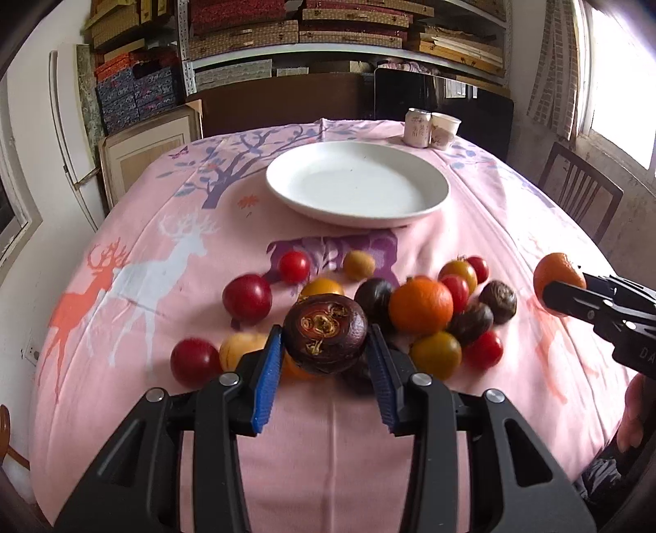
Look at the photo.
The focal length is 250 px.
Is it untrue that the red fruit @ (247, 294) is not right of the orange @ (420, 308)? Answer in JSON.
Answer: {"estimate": "no"}
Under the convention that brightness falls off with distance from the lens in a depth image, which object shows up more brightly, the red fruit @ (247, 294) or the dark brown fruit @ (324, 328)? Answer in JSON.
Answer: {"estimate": "the dark brown fruit"}
